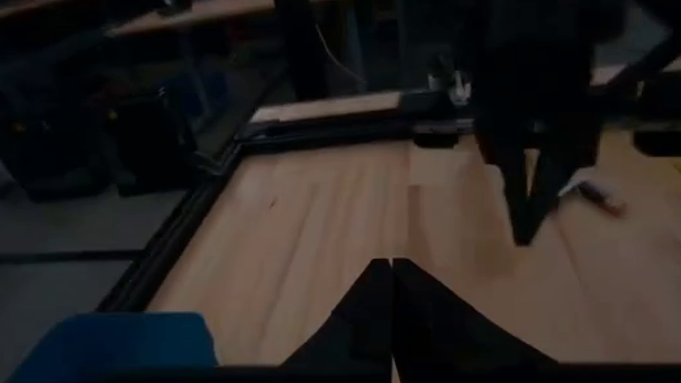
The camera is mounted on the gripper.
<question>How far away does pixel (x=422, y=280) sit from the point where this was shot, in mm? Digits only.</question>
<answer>90</answer>
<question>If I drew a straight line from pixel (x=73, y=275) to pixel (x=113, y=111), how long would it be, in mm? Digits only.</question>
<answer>847</answer>
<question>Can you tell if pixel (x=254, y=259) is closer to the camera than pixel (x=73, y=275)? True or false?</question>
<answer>True.</answer>
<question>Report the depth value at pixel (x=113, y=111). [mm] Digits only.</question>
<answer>2221</answer>
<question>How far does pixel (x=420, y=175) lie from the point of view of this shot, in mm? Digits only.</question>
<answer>500</answer>
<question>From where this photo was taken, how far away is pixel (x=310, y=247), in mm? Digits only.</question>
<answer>427</answer>
